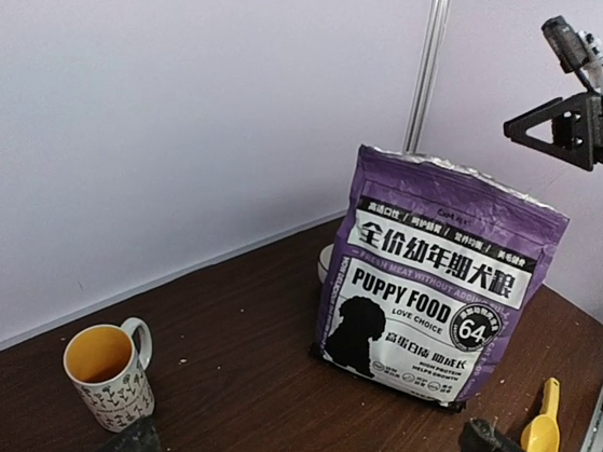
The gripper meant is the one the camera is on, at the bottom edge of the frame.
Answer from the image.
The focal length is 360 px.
In 3D, how far are the fingertips from the bag near [442, 256], in centimeters? Use a full sentence.
Measured from the fingertips, the bag near [442, 256] is 34cm away.
